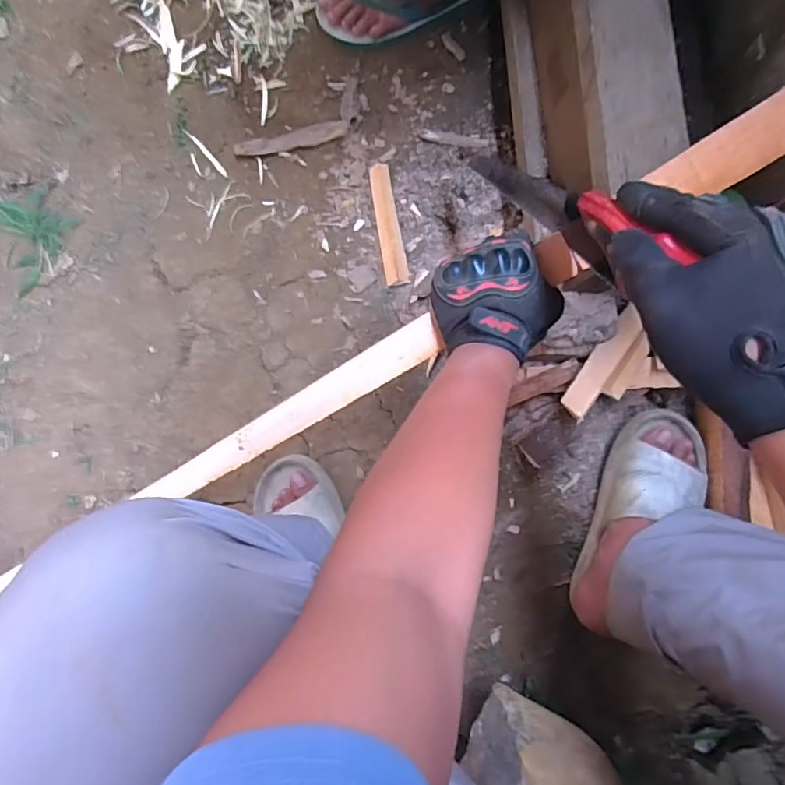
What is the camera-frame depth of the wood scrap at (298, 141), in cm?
76.7
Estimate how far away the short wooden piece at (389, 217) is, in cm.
75.4
